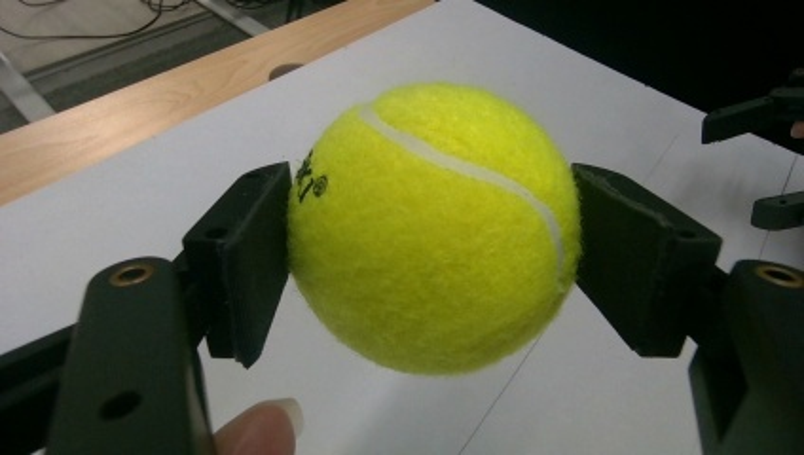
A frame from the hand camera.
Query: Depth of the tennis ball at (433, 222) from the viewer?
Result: Roughly 8.0 cm.
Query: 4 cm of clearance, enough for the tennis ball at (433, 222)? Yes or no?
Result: no
